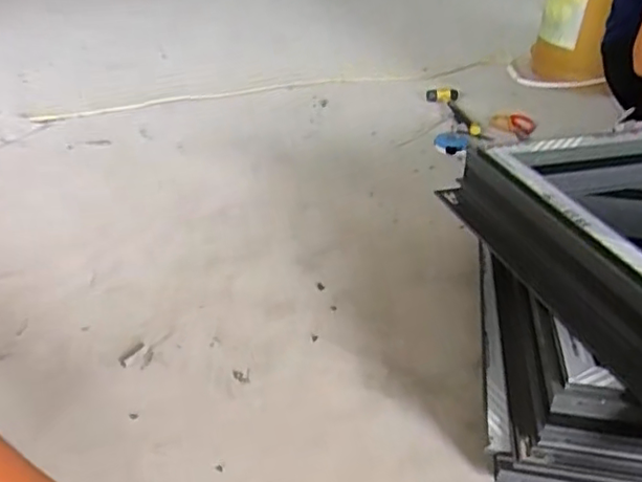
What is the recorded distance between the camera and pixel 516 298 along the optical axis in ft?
2.409

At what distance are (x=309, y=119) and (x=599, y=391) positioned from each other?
103.0cm

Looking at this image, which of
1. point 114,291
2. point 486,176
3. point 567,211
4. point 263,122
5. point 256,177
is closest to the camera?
point 567,211

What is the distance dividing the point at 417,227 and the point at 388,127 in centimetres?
43.0

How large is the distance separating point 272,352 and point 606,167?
497 millimetres

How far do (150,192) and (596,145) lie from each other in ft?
2.444

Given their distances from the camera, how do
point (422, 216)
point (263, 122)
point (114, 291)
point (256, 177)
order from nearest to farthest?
point (114, 291) → point (422, 216) → point (256, 177) → point (263, 122)

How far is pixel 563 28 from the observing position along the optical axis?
1629 millimetres

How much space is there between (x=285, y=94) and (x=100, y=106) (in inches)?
17.17

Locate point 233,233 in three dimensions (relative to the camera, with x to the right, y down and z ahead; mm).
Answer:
(-146, -13, 1073)

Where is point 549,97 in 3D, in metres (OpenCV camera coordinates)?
(0.582, -0.364, 1.642)

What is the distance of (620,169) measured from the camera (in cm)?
85.2

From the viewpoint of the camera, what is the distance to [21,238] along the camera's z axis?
1.009m

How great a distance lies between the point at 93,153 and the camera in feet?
4.253

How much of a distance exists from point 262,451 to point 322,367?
15.1 centimetres

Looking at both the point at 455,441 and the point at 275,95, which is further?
the point at 275,95

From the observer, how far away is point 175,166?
4.186ft

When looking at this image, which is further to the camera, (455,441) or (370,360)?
(370,360)

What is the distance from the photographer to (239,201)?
1.167 metres

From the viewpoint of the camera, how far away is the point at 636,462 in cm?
57.8

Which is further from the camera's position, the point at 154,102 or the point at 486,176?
the point at 154,102

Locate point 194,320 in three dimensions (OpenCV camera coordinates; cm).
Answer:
(-17.1, 10.7, 87.2)

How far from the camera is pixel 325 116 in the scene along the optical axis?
147.9 centimetres
